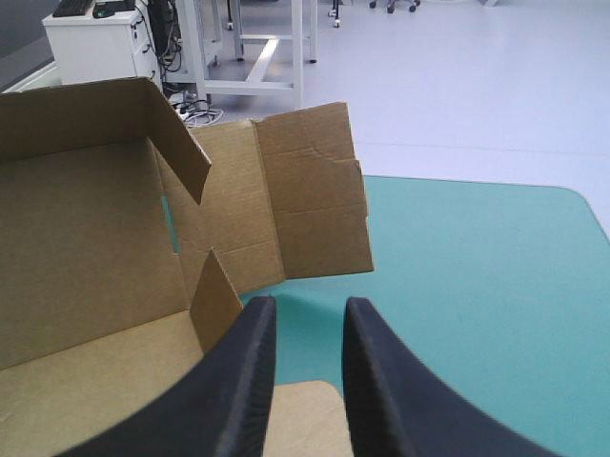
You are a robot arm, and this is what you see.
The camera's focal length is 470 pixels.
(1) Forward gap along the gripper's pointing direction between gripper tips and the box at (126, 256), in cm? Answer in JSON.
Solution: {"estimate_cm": 30.5}
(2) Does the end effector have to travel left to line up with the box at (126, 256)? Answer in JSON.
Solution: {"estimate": true}
